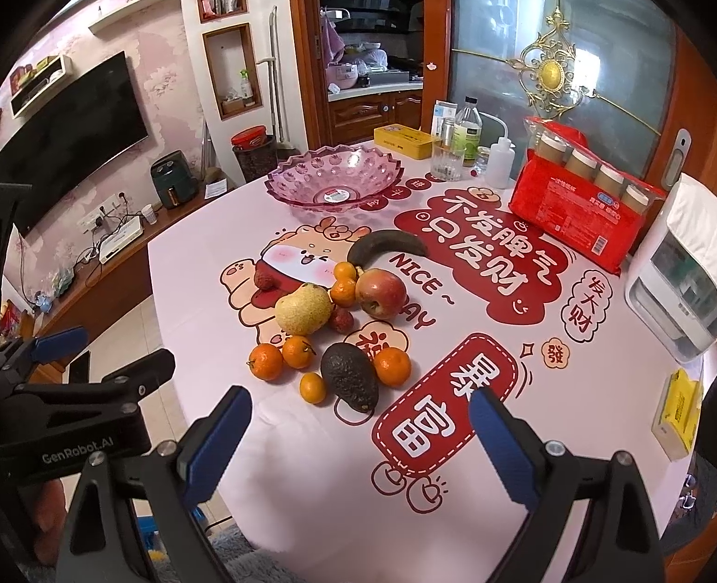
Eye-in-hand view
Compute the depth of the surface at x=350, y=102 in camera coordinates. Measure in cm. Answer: around 137.5 centimetres
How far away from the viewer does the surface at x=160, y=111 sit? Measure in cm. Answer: around 111.3 centimetres
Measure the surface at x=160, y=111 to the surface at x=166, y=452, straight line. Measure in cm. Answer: around 189.5 centimetres
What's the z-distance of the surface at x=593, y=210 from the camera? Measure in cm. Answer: around 38.6 centimetres
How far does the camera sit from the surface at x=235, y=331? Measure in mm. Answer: around 379 millimetres
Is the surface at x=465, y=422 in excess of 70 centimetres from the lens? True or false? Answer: false
